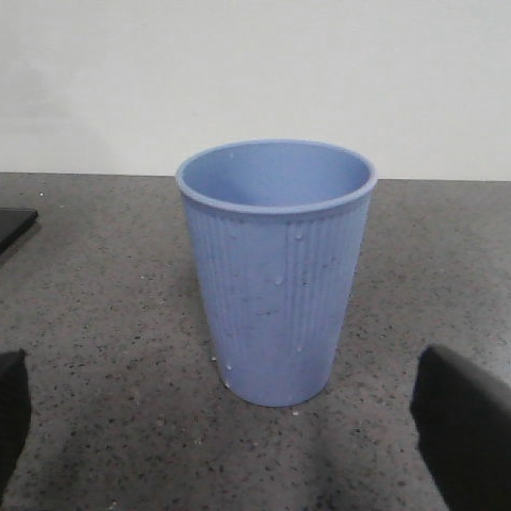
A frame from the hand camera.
To aim the arm at the pale blue ribbed cup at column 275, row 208, jog it 2 cm right and 2 cm up.
Along the camera's viewing axis, the pale blue ribbed cup is 18 cm out.
